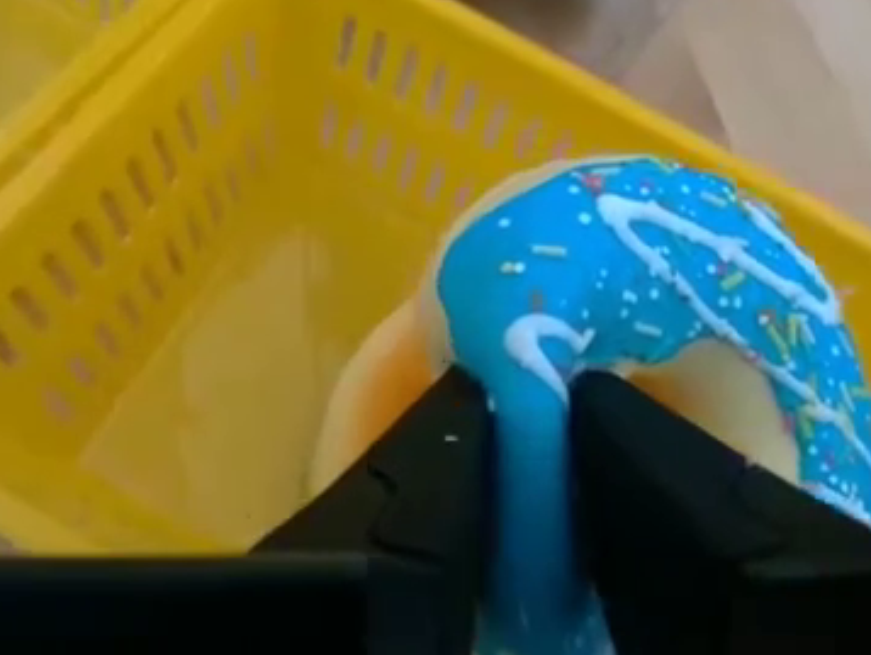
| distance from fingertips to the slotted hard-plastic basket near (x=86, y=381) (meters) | 0.088 |
